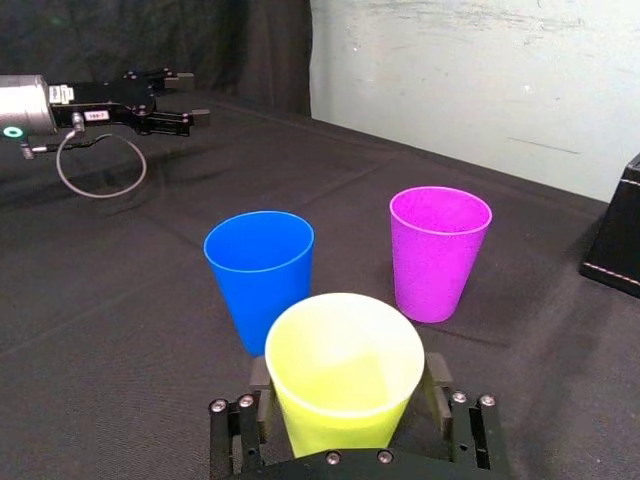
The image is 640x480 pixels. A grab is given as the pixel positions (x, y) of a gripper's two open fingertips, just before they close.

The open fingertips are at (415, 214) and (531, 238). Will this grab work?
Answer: No

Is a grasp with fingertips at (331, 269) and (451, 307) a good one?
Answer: No

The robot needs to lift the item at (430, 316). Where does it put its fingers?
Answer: [[372, 236], [499, 255]]

